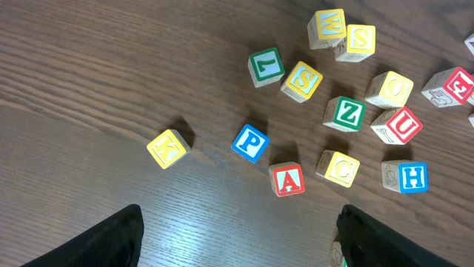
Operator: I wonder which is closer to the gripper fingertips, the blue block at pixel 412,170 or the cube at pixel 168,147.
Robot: The cube
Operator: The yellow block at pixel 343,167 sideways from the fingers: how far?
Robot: Right: 10.8cm
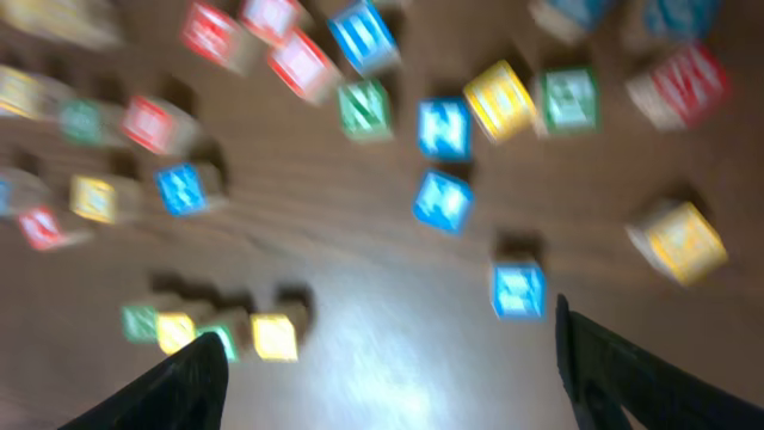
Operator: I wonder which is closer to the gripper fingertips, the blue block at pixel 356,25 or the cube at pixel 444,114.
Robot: The cube
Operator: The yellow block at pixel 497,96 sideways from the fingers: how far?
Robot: Right: 7.1cm
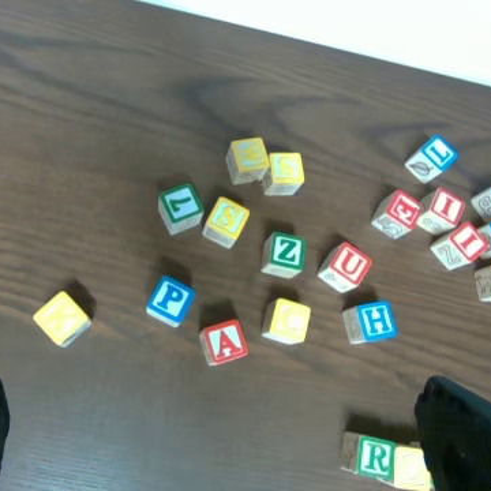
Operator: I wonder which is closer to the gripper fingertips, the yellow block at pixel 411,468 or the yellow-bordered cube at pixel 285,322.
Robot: The yellow-bordered cube
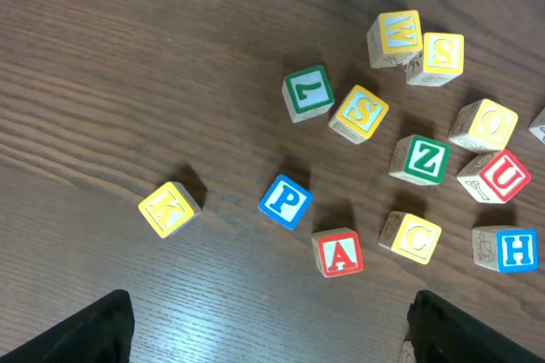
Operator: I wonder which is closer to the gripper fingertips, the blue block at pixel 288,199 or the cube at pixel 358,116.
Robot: The blue block
